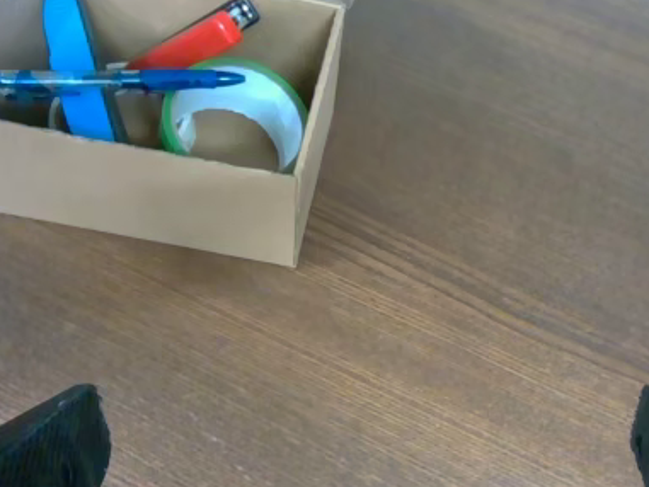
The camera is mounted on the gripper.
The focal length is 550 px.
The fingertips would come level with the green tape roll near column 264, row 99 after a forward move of 29.2 centimeters.
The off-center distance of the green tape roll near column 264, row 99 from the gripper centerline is 7.5 centimeters left.
